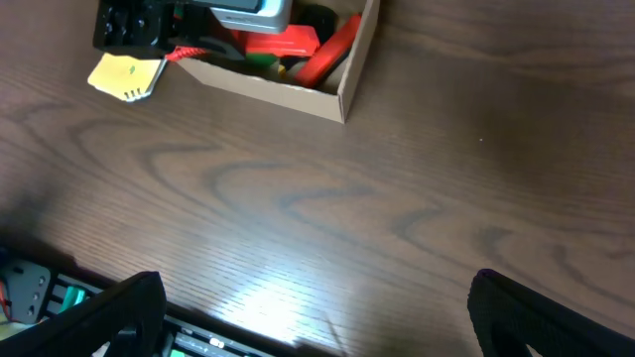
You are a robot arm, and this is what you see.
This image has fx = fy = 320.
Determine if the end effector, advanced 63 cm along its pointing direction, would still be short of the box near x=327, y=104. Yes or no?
no

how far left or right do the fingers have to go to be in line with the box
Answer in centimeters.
Estimate: 1.2 cm to the right.

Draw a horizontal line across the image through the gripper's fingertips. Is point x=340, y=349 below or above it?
In the image, point x=340, y=349 is below the gripper's fingertips.

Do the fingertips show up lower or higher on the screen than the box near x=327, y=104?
In the photo, the fingertips appear lower than the box near x=327, y=104.

